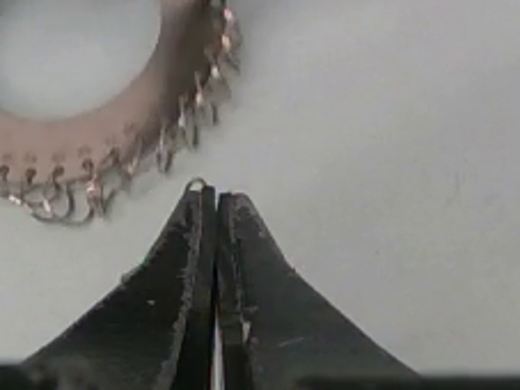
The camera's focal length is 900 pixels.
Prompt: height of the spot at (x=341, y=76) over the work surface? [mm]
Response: 0 millimetres

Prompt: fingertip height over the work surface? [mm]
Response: 172 millimetres

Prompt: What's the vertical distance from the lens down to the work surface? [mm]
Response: 306 millimetres

